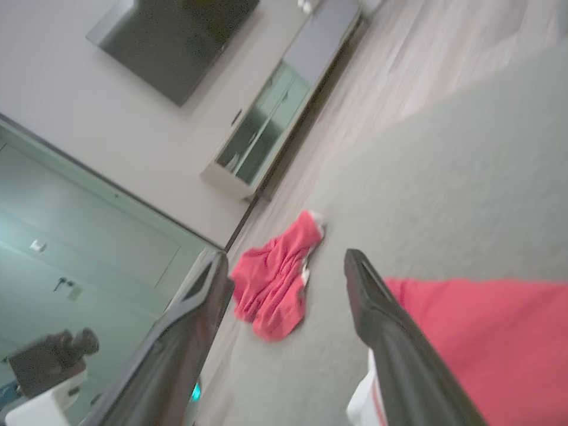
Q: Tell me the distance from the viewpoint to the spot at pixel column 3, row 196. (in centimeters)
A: The spot at pixel column 3, row 196 sits about 255.1 cm away.
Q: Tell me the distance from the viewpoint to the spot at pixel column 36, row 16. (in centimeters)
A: The spot at pixel column 36, row 16 sits about 196.1 cm away.
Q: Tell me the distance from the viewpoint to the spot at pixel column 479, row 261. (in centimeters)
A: The spot at pixel column 479, row 261 sits about 20.0 cm away.
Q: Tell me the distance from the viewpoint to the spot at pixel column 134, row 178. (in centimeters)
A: The spot at pixel column 134, row 178 sits about 213.8 cm away.
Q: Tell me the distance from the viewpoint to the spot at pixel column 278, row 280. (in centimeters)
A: The spot at pixel column 278, row 280 sits about 39.7 cm away.
